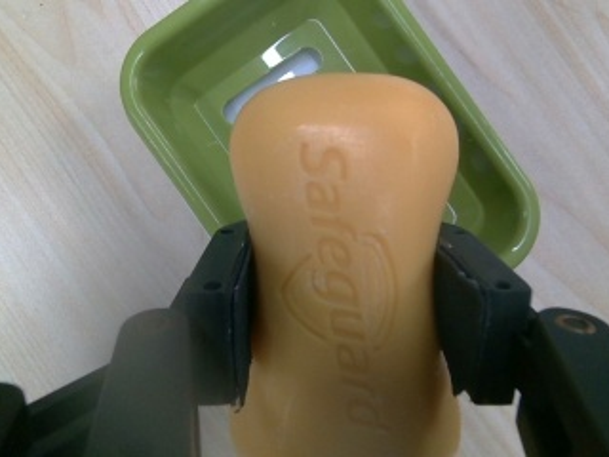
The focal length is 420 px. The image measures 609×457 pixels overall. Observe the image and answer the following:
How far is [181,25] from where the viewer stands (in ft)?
0.423

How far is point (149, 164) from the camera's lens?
0.165 meters

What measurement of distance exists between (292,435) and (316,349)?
19 millimetres

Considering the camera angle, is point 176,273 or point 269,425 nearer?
point 269,425

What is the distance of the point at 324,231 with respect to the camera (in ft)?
0.251

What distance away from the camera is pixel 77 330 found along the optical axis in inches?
6.55

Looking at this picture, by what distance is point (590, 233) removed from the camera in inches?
6.35

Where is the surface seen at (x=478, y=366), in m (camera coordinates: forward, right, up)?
(0.072, 0.031, -0.024)

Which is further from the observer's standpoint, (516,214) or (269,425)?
(516,214)

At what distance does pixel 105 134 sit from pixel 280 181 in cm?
11.9

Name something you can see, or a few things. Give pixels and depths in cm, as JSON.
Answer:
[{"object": "orange soap bar", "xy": [343, 258], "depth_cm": 7.7}]

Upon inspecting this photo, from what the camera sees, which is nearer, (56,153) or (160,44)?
(160,44)

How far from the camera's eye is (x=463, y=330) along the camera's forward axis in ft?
0.249

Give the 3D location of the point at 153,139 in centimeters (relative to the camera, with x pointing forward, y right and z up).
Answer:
(13.0, -4.7, 2.8)

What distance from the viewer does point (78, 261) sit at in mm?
166

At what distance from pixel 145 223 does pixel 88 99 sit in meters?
0.055

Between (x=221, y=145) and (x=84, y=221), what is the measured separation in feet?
0.215

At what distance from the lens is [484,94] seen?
0.533ft
